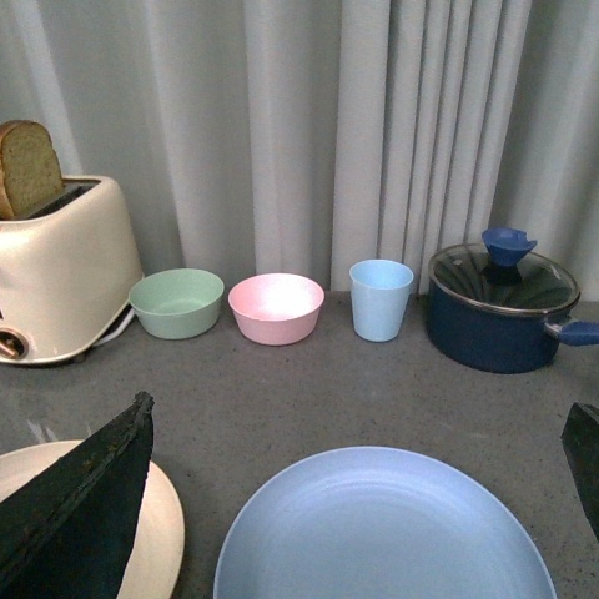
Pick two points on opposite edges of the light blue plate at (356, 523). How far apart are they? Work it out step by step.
Physical size ≈ 20.8 cm
Opposite edges: (233, 522), (518, 522)
Apparent size = 518 - 233 = 285 px
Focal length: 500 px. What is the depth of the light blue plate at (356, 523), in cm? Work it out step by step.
Depth = focal length × physical size / apparent size = 500 × 20.8 / 285 = 36.5 cm
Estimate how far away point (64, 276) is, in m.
0.525
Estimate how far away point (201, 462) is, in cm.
44.5
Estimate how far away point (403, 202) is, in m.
0.652
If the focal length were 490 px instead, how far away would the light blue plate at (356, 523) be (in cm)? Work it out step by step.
Depth = focal length × physical size / apparent size = 490 × 20.8 / 285 = 35.8 cm
